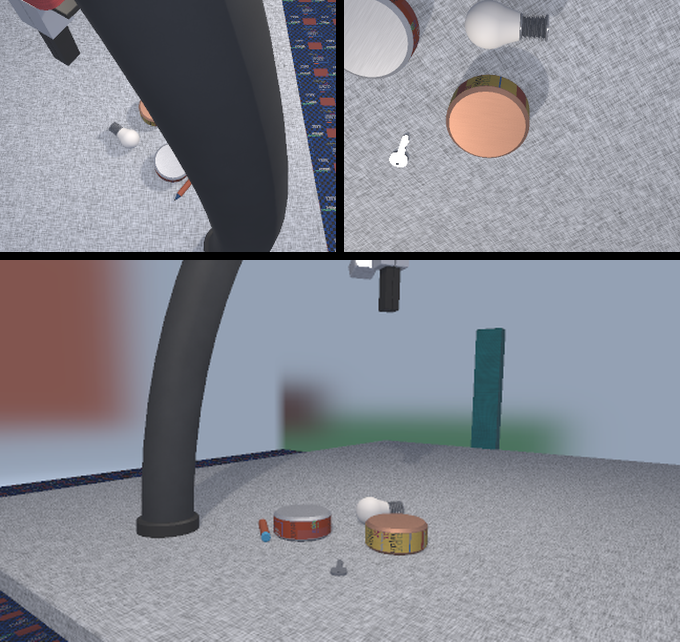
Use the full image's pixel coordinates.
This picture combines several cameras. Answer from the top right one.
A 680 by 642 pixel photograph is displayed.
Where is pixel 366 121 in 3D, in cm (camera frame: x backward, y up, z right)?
(-48.5, 0.6, -15.9)

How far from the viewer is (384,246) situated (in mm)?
583

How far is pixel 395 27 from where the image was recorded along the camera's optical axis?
0.39m

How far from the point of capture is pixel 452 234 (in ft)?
1.87

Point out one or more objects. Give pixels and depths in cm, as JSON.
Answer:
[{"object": "bulb", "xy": [502, 25], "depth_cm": 38.2}, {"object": "key", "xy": [400, 153], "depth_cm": 50.2}, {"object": "can", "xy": [488, 116], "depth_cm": 43.6}]

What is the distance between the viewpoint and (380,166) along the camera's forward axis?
1.694 feet

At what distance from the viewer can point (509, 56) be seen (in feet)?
1.44

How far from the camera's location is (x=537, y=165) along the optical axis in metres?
0.51

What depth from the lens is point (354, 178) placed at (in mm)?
527

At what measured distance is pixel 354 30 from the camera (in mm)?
394
